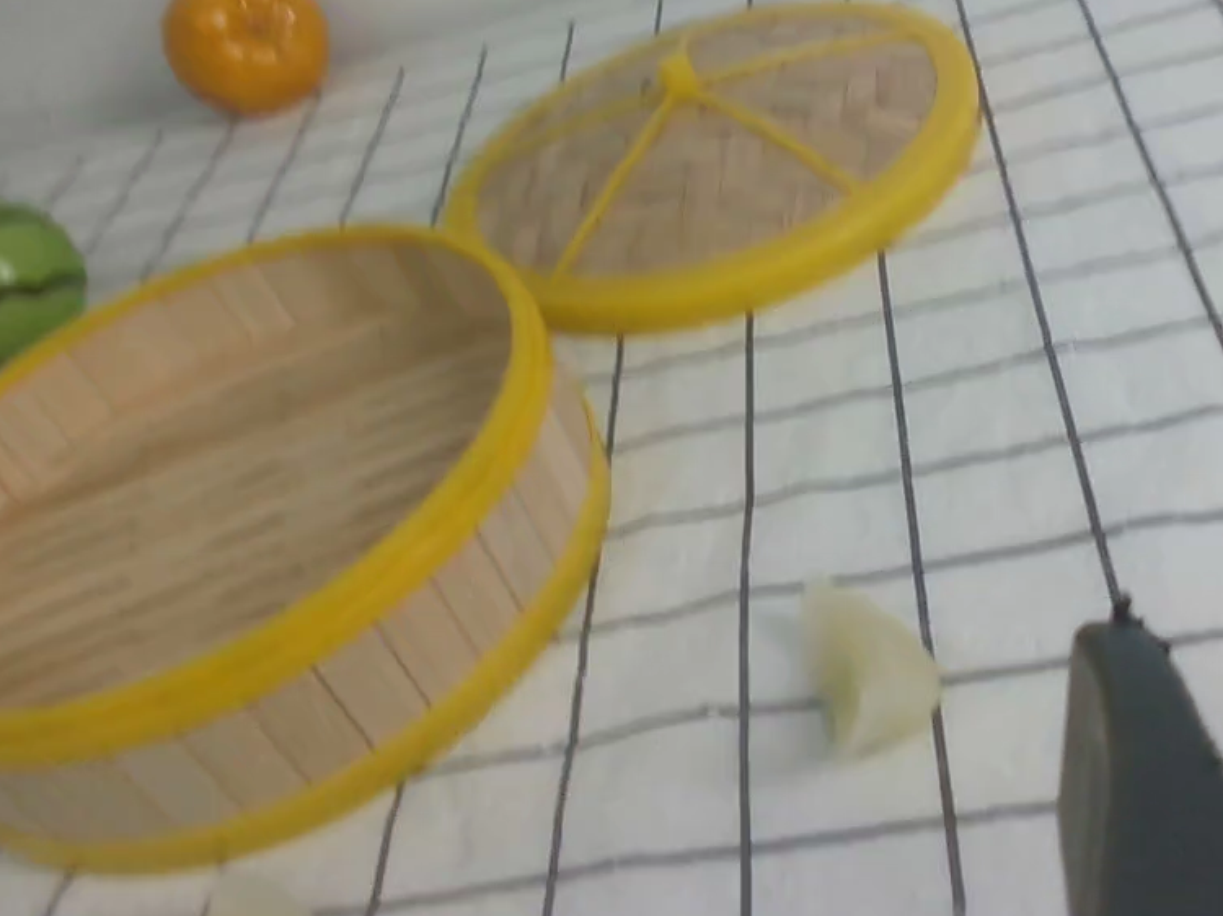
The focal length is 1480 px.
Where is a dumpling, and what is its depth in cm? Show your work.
Position in the image: (868, 662)
Opposite edges: (846, 592), (898, 741)
Span in pixels = √((898 − 846)² + (741 − 592)²) = 158 px
Actual span ≈ 3.9 cm
Depth = focal length × actual span / span in pixels = 1480 × 3.9 / 158 = 36.5 cm
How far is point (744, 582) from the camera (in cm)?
41.4
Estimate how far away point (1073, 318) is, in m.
0.459
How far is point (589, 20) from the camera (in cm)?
76.1
